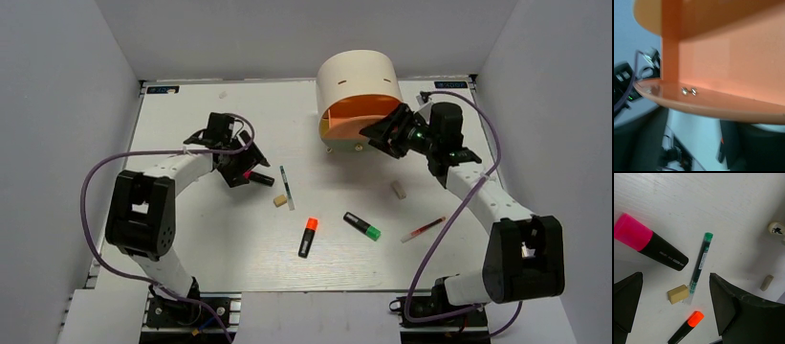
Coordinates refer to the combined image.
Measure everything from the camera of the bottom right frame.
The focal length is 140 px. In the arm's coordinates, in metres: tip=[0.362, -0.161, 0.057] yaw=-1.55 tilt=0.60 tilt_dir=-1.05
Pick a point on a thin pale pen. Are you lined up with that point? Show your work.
Thin pale pen: at (699, 262)
Spot straight below the gripper: (663, 261)
Error right in the image ≈ 0.066 m
Error up in the image ≈ -0.033 m
Image right, in the arm's axes = (cos(yaw), sin(yaw)) = (cos(-1.55), sin(-1.55)) = (0.021, -1.000)
Image up, in the arm's axes = (-sin(yaw), cos(yaw)) = (1.000, 0.021)
Move = error right × image right + error up × image up = 0.066 × (0.021, -1.000) + (-0.033) × (1.000, 0.021) = (-0.032, -0.067) m
Target = tip + move = (0.362, -0.161) + (-0.032, -0.067) = (0.330, -0.228) m
Distance to move = √((-0.032)² + (-0.067)²) = 0.074 m
Lined up (within 0.02 m)? 0.074 ≥ 0.02, so no
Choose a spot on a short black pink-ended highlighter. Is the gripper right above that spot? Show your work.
Short black pink-ended highlighter: at (649, 242)
Spot straight below the gripper: (663, 261)
Error right in the image ≈ -0.014 m
Error up in the image ≈ 0.030 m
Image right, in the arm's axes = (cos(yaw), sin(yaw)) = (cos(-1.55), sin(-1.55)) = (0.021, -1.000)
Image up, in the arm's axes = (-sin(yaw), cos(yaw)) = (1.000, 0.021)
Move = error right × image right + error up × image up = -0.014 × (0.021, -1.000) + 0.030 × (1.000, 0.021) = (0.030, 0.015) m
Target = tip + move = (0.362, -0.161) + (0.030, 0.015) = (0.392, -0.146) m
Distance to move = √(0.030² + 0.015²) = 0.034 m
Lined up (within 0.02 m)? 0.034 ≥ 0.02, so no
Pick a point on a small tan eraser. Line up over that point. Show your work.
Small tan eraser: at (678, 294)
Spot straight below the gripper: (663, 261)
Error right in the image ≈ 0.021 m
Error up in the image ≈ -0.075 m
Image right, in the arm's axes = (cos(yaw), sin(yaw)) = (cos(-1.55), sin(-1.55)) = (0.021, -1.000)
Image up, in the arm's axes = (-sin(yaw), cos(yaw)) = (1.000, 0.021)
Move = error right × image right + error up × image up = 0.021 × (0.021, -1.000) + (-0.075) × (1.000, 0.021) = (-0.075, -0.023) m
Target = tip + move = (0.362, -0.161) + (-0.075, -0.023) = (0.287, -0.184) m
Distance to move = √((-0.075)² + (-0.023)²) = 0.078 m
Lined up before moving (within 0.02 m)? 0.078 ≥ 0.02, so no
